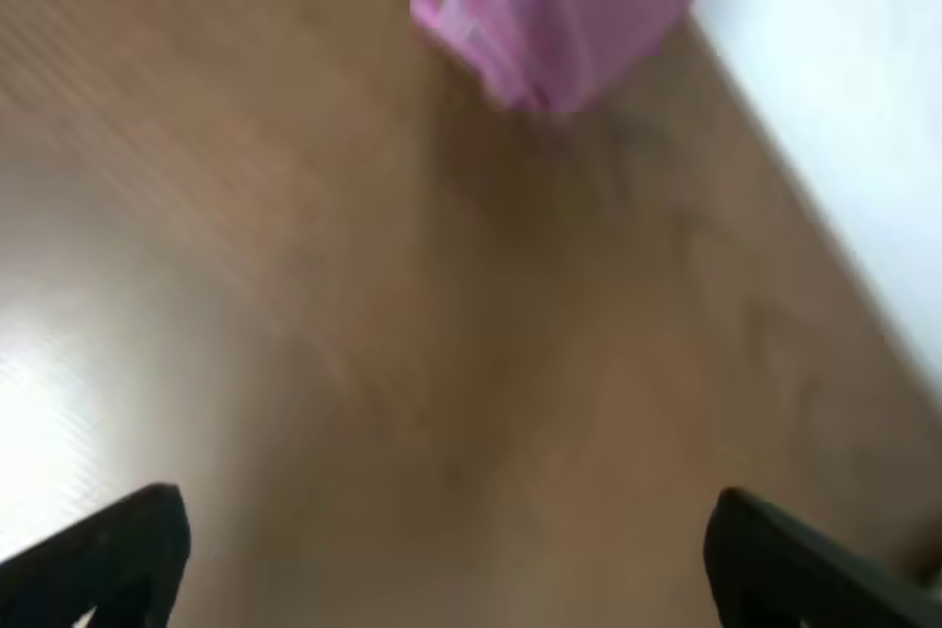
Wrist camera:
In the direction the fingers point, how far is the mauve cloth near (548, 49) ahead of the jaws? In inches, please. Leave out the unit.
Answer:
9.9
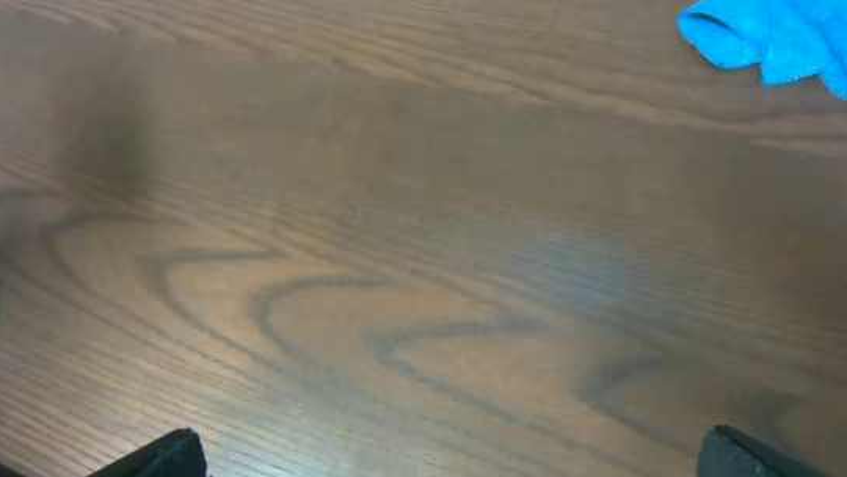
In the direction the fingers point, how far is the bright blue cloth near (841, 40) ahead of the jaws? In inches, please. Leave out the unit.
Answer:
12.8
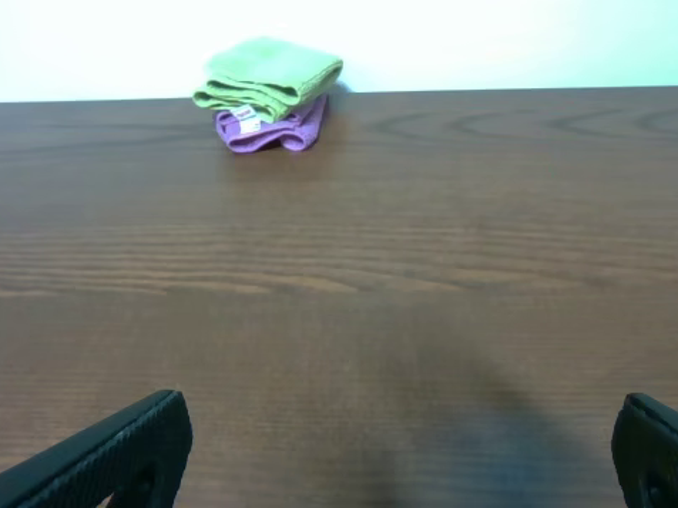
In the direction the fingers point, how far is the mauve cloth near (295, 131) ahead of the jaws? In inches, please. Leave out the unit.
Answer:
15.7
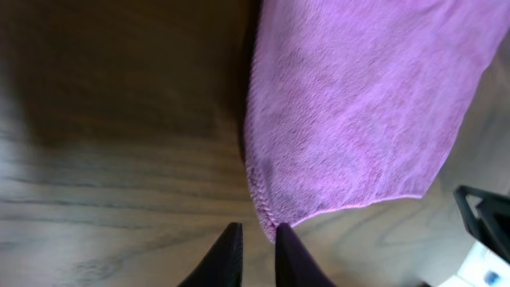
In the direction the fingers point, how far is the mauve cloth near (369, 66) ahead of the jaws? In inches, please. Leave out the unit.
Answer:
3.9
